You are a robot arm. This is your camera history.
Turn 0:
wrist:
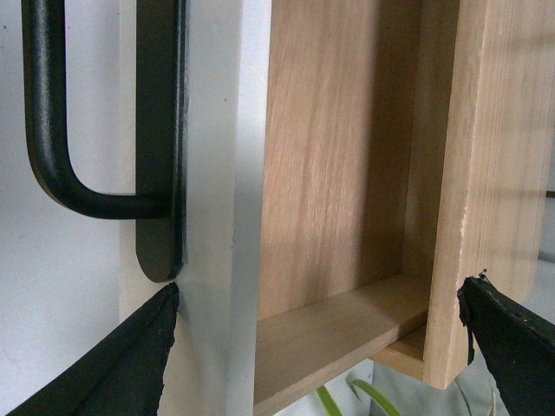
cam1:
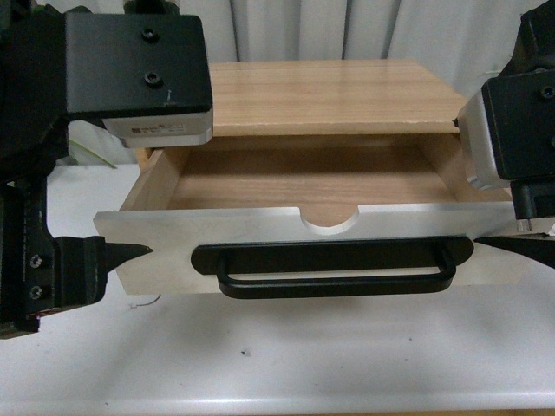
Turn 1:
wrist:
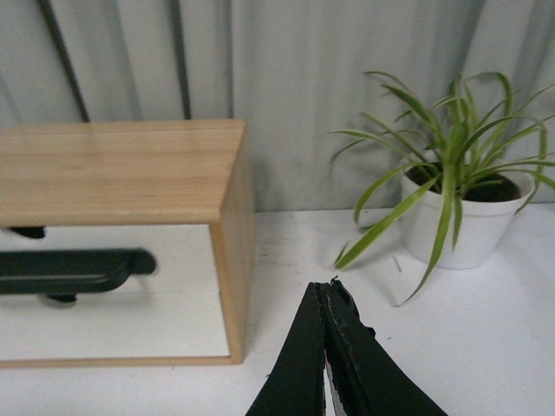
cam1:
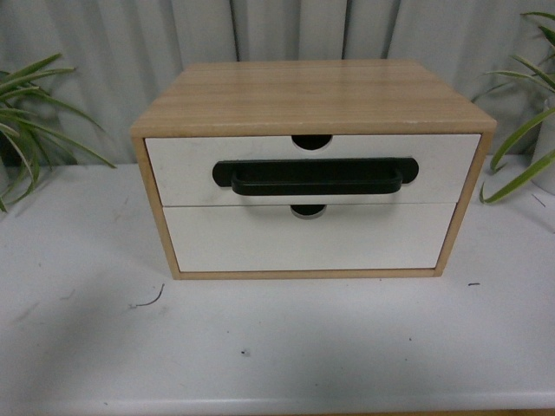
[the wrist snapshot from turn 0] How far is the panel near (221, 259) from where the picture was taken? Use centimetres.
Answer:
Close to 8.5 cm.
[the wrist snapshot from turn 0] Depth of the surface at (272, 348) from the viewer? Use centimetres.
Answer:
Around 15.2 cm.
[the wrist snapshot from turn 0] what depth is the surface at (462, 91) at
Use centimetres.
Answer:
It's about 15.1 cm away.
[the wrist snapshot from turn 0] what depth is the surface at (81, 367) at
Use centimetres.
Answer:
6.9 cm.
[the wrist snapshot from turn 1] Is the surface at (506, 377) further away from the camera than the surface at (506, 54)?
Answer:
No
